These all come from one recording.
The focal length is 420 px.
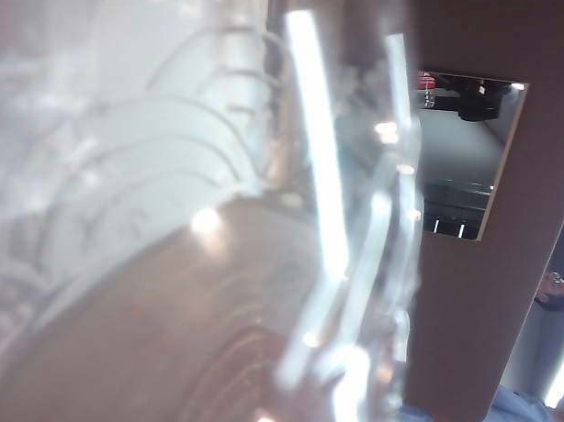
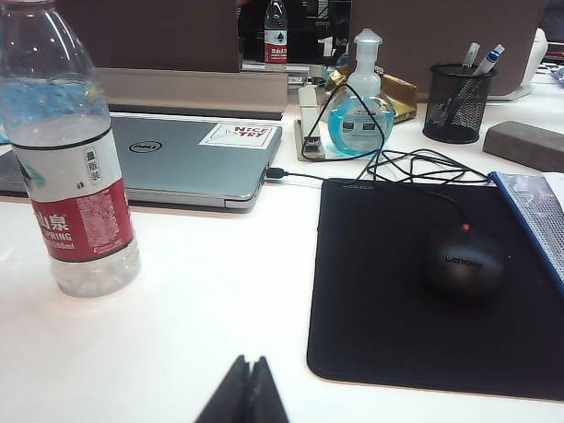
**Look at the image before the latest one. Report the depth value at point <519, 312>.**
54.8 cm

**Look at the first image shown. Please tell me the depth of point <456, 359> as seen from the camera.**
60.9 cm

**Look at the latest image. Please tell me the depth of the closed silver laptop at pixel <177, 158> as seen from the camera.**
51.2 cm

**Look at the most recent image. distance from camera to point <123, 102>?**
80.7 cm

